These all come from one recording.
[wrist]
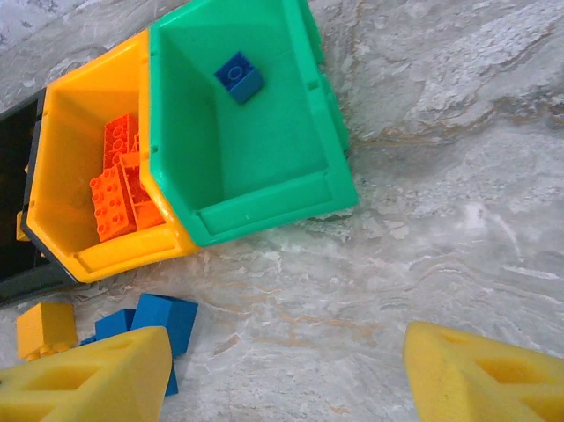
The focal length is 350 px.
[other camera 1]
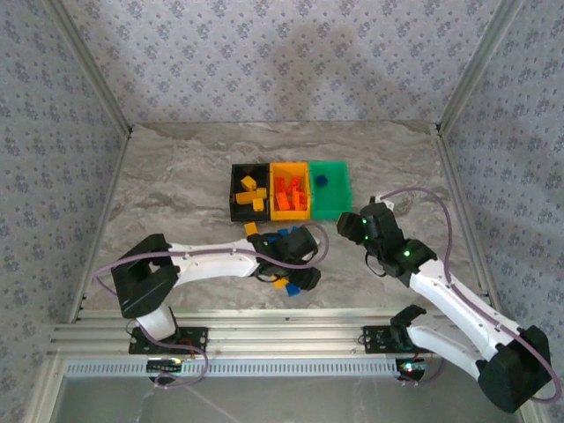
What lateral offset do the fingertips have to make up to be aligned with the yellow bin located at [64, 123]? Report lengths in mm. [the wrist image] left 197
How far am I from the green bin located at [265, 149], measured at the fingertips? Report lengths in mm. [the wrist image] 214
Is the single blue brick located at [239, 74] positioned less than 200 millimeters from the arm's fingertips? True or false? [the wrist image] False
